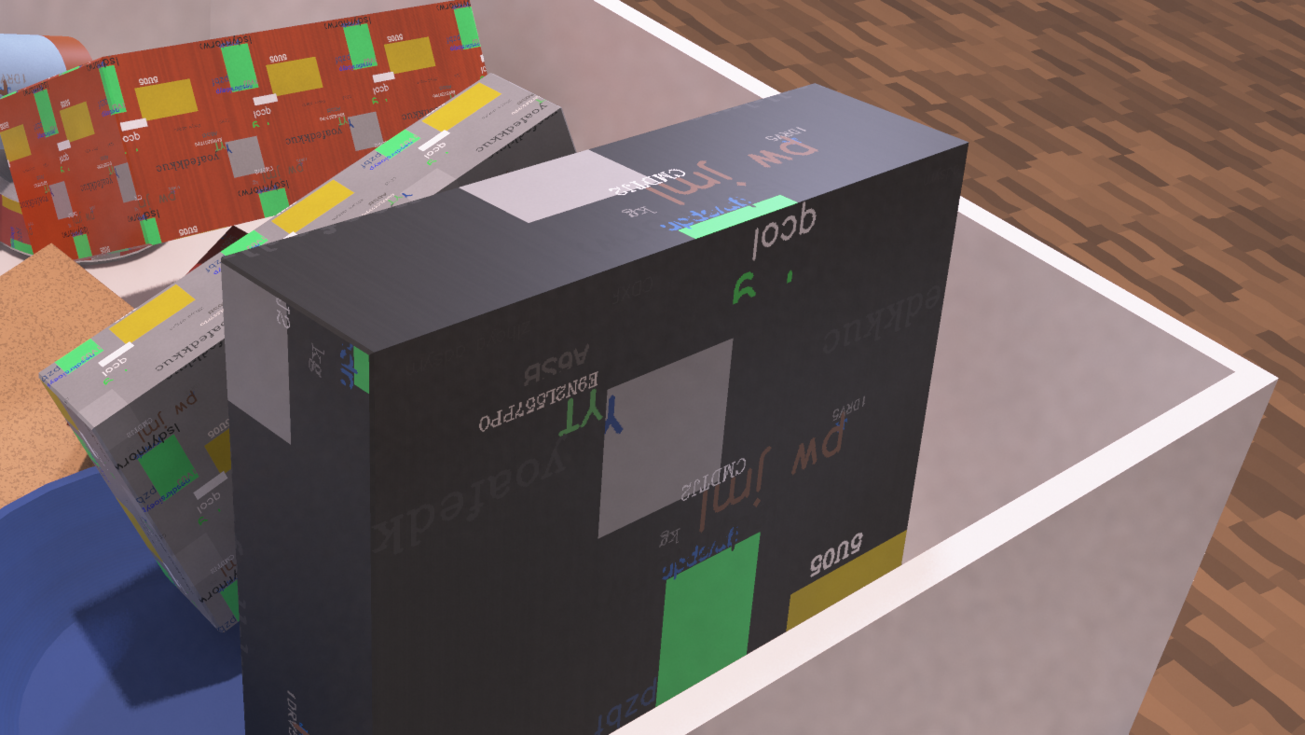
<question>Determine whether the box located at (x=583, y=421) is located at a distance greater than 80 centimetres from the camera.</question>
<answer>no</answer>
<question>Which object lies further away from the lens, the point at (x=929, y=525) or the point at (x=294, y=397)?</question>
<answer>the point at (x=929, y=525)</answer>
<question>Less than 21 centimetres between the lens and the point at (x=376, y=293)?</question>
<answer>no</answer>
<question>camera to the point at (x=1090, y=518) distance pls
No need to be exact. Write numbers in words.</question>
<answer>fifty-one centimetres</answer>
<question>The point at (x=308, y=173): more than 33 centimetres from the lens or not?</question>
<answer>yes</answer>
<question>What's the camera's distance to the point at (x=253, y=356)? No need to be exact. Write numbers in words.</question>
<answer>forty-two centimetres</answer>
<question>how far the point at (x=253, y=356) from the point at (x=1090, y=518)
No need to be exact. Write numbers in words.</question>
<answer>twenty-four centimetres</answer>
